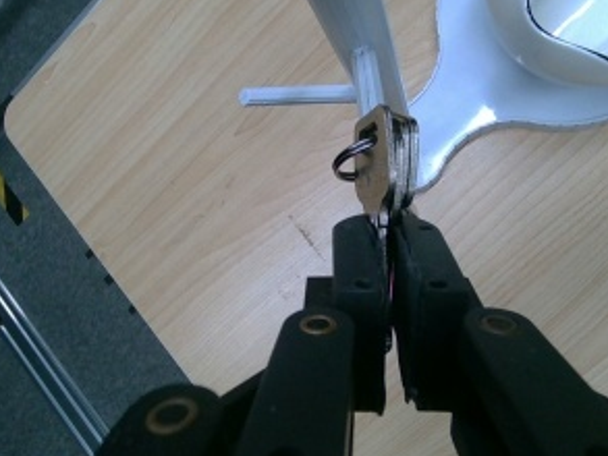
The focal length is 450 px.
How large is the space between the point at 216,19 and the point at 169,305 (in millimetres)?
238

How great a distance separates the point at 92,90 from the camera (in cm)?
40.6

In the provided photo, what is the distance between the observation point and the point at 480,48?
0.300 m

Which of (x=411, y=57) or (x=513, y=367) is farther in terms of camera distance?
(x=411, y=57)

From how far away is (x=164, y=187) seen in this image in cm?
38.2

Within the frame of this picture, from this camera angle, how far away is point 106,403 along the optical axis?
1144mm

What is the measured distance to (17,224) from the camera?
4.069 ft

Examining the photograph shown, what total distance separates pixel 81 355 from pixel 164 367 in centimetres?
23.6

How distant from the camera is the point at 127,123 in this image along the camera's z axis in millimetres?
394

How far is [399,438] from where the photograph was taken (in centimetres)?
31.9

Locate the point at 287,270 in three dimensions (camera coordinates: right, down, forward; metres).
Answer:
(-0.012, 0.033, 0.348)

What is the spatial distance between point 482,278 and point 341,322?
0.260 meters

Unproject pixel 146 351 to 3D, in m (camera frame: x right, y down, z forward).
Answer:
(-0.378, 0.298, 1.115)

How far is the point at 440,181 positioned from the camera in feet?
1.036

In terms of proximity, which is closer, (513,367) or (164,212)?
(513,367)

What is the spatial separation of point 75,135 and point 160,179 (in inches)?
3.75

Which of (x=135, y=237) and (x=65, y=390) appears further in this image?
(x=65, y=390)
